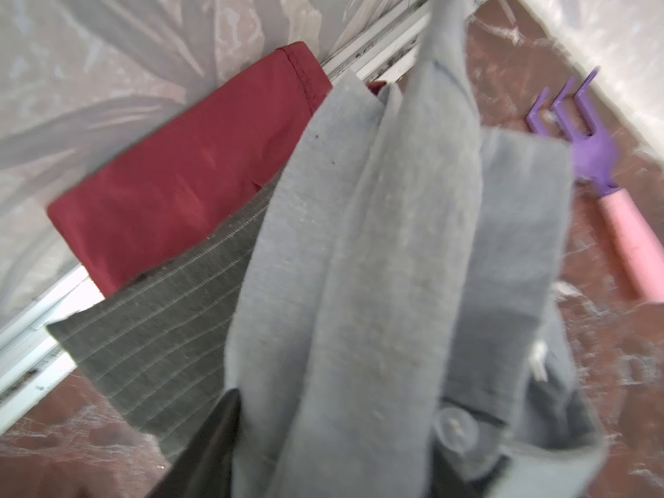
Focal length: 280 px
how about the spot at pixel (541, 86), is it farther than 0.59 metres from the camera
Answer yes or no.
No

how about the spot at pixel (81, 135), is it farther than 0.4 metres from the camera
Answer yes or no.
No

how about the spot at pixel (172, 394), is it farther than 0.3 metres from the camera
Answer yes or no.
No

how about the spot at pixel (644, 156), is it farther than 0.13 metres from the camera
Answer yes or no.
Yes

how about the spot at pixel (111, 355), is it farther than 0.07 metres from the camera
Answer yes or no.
Yes

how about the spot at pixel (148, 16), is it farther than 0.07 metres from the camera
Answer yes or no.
Yes

